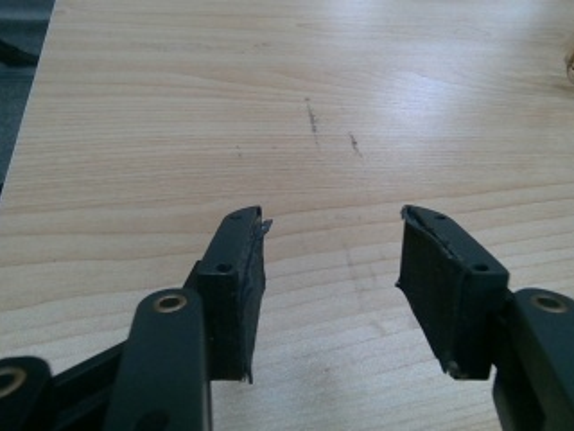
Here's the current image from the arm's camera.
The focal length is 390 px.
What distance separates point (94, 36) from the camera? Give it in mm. approximately 246 millimeters
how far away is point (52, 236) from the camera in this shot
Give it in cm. approximately 16.5 centimeters
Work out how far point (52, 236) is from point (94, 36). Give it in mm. approximately 148 millimeters
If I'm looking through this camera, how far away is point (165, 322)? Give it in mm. approximately 66 millimeters
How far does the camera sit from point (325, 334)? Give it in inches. approximately 6.0 inches
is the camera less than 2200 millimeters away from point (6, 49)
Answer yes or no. yes
